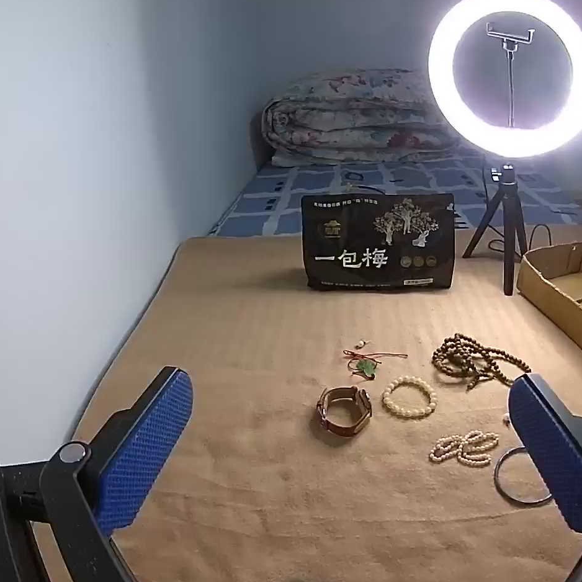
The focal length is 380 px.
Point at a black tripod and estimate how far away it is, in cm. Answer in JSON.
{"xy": [505, 196], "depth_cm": 57.1}
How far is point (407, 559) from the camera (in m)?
0.25
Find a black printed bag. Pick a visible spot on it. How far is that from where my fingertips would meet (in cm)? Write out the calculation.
Where the fingertips would meet: at (346, 364), depth ≈ 13.1 cm
Black printed bag: at (364, 241), depth ≈ 58.6 cm
Forward = object depth - fingertip depth = 58.6 - 13.1 = 45.5 cm
Right of the fingertips ≈ 2.7 cm
Down from the fingertips ≈ -7.1 cm
Straight-line distance = sqrt(forward^2 + right^2 + down^2) = sqrt(45.5^2 + 2.7^2 + (-7.1)^2) = 46.1 cm
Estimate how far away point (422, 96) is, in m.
1.17
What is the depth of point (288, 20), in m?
1.42
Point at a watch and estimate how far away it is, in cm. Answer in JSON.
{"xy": [361, 400], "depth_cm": 39.3}
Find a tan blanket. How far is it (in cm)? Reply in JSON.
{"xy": [254, 504], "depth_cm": 29.9}
